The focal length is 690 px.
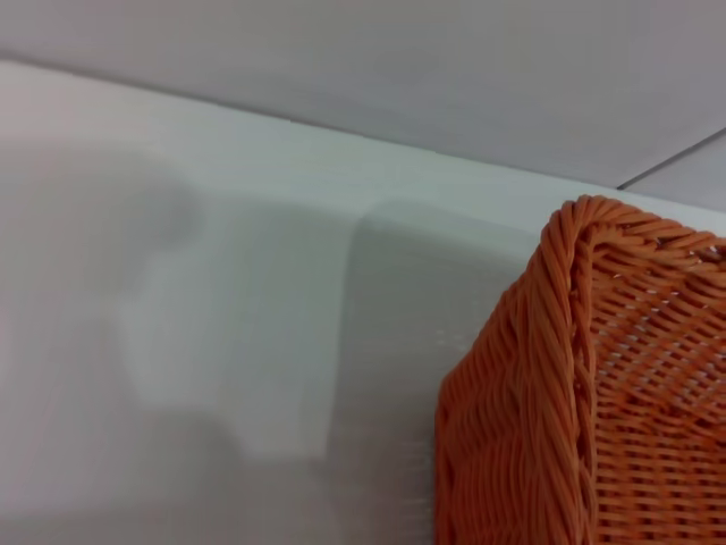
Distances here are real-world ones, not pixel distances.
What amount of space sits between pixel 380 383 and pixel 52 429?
136mm

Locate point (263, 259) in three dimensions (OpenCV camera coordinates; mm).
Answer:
(-40, -7, 305)

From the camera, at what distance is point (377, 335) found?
12.64 inches

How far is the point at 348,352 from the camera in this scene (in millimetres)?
309

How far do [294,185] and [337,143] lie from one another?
3.8cm

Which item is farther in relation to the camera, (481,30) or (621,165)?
(621,165)

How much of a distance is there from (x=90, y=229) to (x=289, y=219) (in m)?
0.088

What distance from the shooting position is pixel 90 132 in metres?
0.288

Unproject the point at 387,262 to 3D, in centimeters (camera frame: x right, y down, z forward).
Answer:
(1.6, -0.6, 34.0)

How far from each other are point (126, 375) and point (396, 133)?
0.188 metres

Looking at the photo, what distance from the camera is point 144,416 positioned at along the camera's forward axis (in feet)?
0.833

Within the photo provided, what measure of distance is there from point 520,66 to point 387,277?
115mm

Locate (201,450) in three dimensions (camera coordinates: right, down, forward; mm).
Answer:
(-57, 65, 258)

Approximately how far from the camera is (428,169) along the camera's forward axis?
37.4 cm

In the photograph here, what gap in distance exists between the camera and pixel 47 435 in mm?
237

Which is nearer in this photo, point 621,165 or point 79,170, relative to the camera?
point 79,170

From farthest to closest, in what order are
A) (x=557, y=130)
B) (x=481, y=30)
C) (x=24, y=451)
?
(x=557, y=130), (x=481, y=30), (x=24, y=451)

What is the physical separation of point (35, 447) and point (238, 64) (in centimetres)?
17.2

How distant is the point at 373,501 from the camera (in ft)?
0.933

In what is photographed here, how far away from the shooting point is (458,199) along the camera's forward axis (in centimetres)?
37.8

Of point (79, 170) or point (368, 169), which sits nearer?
point (79, 170)

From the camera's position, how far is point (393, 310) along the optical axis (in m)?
0.331

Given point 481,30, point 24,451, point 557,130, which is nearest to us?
point 24,451
